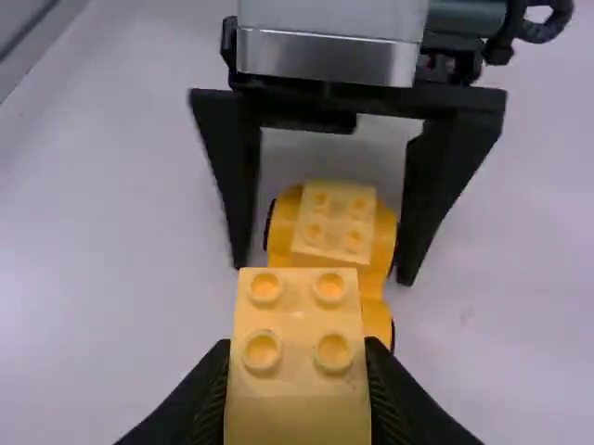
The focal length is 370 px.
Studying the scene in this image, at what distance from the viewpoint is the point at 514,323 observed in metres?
0.172

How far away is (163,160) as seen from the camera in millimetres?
213

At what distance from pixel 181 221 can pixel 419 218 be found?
0.120 metres

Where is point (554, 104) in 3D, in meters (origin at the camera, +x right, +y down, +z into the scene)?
(0.181, -0.087, 0.255)

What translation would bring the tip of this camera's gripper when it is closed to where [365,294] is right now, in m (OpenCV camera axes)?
(0.027, -0.007, 0.055)

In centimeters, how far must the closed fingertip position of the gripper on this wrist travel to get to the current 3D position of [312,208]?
7.3

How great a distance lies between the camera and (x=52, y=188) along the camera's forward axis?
20.0cm

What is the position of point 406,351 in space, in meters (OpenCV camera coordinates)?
(0.048, 0.056, 0.163)

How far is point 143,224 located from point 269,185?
7.1cm

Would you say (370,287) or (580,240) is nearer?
(370,287)

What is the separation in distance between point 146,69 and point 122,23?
6.3cm

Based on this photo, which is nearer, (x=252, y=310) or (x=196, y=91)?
(x=252, y=310)

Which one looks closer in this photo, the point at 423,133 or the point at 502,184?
the point at 423,133

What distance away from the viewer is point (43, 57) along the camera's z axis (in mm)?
258

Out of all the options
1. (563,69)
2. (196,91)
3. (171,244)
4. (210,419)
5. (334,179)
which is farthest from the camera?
(563,69)

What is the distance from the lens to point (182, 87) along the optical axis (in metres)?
0.247

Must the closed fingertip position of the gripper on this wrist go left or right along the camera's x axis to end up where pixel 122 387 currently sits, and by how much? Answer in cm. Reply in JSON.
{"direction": "left", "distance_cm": 7.4}

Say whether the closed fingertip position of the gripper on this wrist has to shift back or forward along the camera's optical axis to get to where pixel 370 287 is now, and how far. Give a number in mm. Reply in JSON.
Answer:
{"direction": "forward", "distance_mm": 57}

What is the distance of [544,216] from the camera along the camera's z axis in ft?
0.669

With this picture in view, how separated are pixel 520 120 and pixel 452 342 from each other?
0.552 ft

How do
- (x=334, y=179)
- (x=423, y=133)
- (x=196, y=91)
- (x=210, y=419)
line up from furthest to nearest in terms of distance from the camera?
1. (x=334, y=179)
2. (x=423, y=133)
3. (x=196, y=91)
4. (x=210, y=419)

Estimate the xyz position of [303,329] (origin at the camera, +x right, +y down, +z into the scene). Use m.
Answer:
(0.001, 0.026, 0.091)

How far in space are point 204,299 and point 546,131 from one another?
0.241 meters

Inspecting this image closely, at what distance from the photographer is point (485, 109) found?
0.133 m

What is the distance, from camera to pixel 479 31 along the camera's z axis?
0.434 ft

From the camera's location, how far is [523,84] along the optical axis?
26.4 cm

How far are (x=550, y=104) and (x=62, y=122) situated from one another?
32.8 cm
